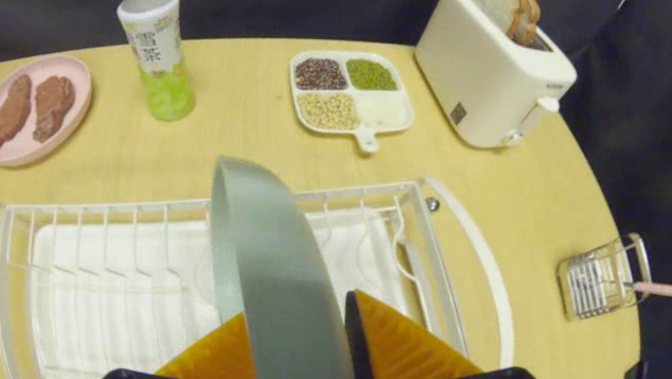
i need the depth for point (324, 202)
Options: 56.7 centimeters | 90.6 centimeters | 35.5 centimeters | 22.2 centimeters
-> 35.5 centimeters
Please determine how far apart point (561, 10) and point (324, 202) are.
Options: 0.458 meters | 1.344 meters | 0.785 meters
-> 0.785 meters
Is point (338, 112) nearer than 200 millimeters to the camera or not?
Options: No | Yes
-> No
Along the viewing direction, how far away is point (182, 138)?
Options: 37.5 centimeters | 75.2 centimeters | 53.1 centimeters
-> 37.5 centimeters
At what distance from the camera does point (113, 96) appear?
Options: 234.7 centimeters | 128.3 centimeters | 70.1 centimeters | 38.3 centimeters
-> 38.3 centimeters
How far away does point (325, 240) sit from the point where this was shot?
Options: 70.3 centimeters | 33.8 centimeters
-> 33.8 centimeters
